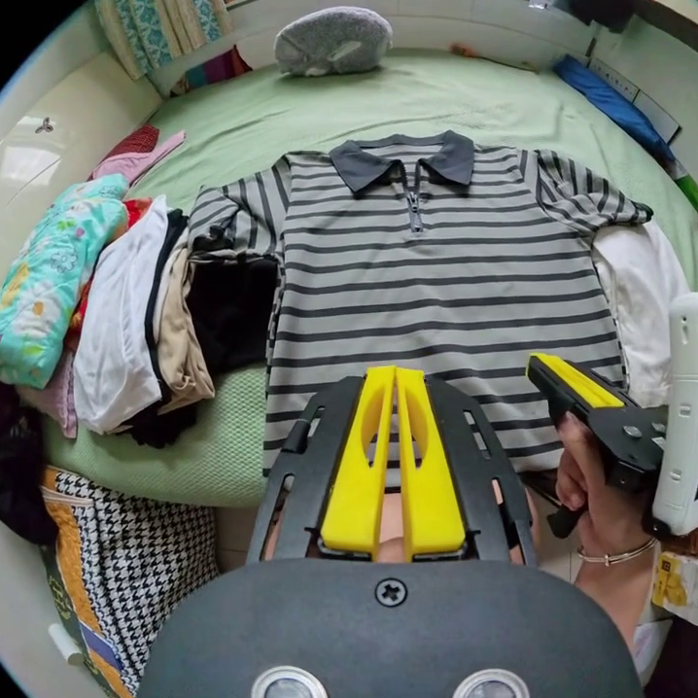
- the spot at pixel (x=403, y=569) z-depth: 4.4cm
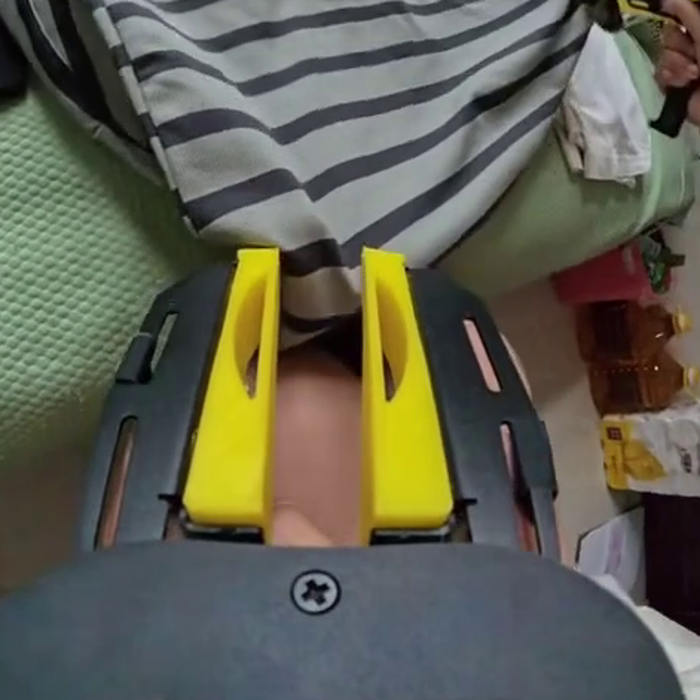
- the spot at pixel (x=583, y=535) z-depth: 133.1cm
